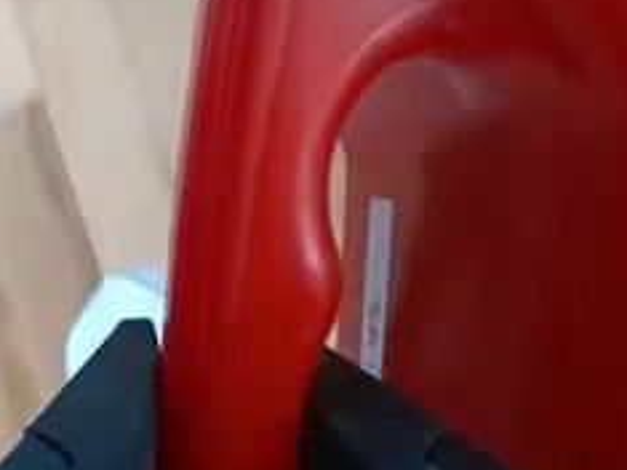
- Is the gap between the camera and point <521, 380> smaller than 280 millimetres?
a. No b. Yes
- b. Yes
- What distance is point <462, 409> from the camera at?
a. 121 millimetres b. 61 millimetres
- a. 121 millimetres
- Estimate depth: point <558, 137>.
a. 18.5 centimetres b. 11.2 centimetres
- b. 11.2 centimetres
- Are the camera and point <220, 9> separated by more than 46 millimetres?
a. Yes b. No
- a. Yes
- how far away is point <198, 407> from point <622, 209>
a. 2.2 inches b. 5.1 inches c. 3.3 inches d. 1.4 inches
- a. 2.2 inches
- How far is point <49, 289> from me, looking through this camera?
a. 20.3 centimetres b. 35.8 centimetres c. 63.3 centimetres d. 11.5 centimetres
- b. 35.8 centimetres
